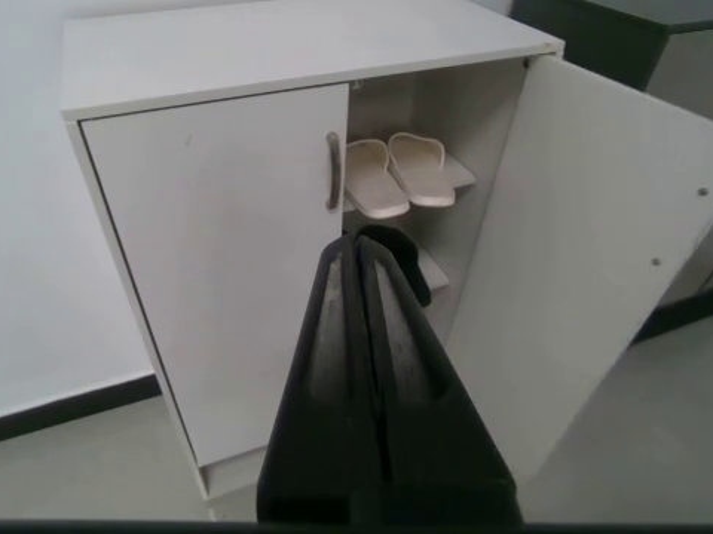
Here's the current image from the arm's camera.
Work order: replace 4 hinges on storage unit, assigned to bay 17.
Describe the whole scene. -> A low white cabinet with two doors stands against a pale wall on a light floor, with its right door swung open. Inside are shelves holding a pair of pale slippers and, below them, something black that is partly hidden. Dark gripper fingers reach in from the bottom of the view toward the cabinet.
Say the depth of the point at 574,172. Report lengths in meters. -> 0.510 meters
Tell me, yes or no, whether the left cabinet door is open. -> No, the left door is closed.
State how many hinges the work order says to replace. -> 4 hinges
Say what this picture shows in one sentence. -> A dark gripper points toward a white cabinet whose open right side has footwear on its shelves.
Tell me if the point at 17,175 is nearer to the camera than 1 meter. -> yes
